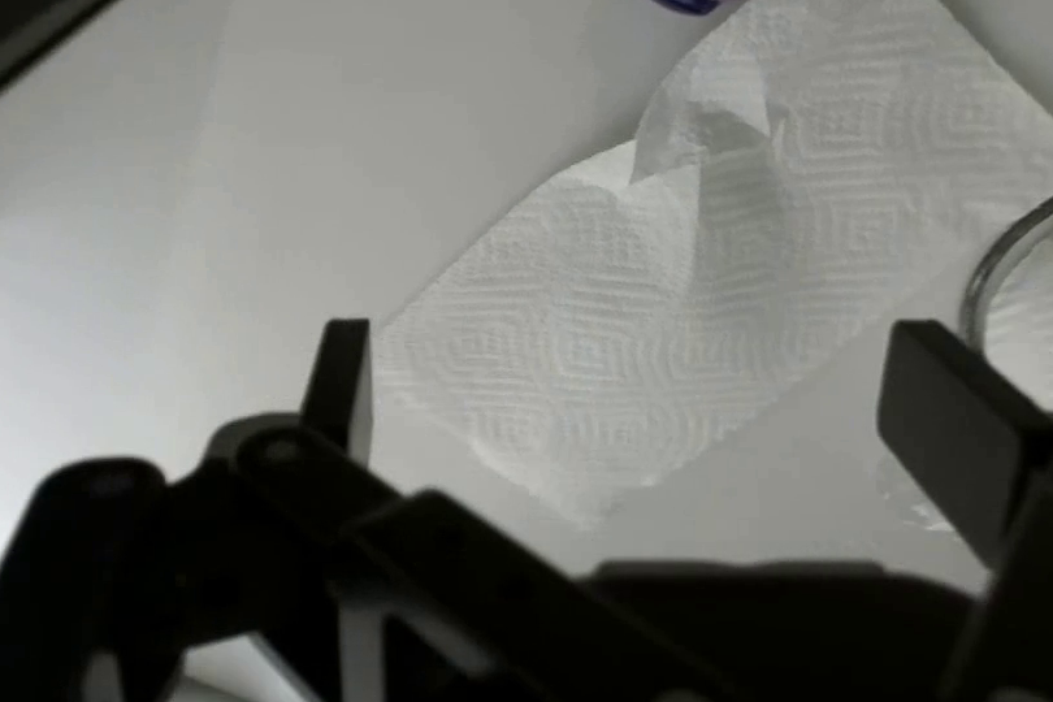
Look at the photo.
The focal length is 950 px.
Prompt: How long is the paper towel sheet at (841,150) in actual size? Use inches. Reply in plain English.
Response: The object referred to as the paper towel sheet at (841,150) is roughly 11.1 inches long.

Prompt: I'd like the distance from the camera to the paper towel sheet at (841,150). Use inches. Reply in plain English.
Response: By my estimate, the paper towel sheet at (841,150) is 15.0 inches from the camera.

